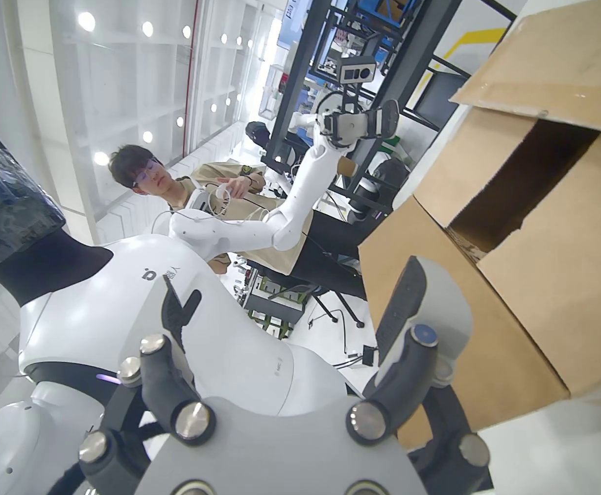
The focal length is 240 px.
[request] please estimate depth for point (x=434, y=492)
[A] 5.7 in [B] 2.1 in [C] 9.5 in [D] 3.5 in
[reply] B
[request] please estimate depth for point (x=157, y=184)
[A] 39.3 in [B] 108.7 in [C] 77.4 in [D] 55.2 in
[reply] A
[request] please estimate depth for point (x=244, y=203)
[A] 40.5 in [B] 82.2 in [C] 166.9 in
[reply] A
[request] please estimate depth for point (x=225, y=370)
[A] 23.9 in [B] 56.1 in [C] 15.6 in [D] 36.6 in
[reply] C
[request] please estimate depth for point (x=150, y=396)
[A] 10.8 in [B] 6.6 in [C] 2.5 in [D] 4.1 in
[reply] C
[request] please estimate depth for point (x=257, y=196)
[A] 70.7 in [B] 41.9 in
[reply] B
